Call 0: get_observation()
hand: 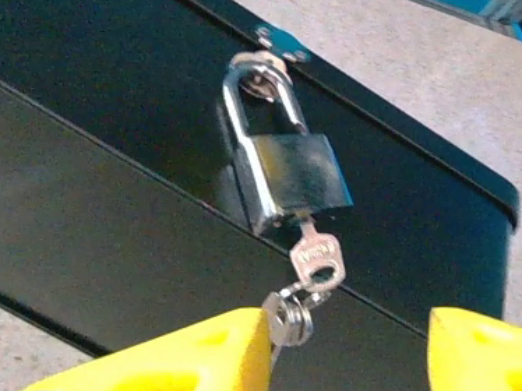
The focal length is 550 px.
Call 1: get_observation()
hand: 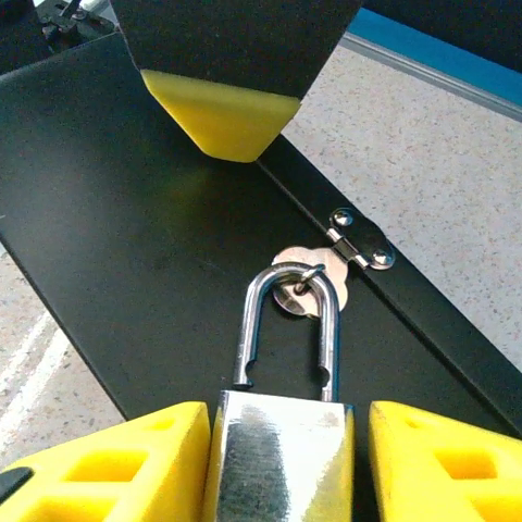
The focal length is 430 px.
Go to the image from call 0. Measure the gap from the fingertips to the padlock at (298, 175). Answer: 7.7 cm.
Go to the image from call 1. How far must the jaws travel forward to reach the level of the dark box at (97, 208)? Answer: 4.2 cm.
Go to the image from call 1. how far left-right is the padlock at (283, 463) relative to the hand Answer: Left 0.1 cm.
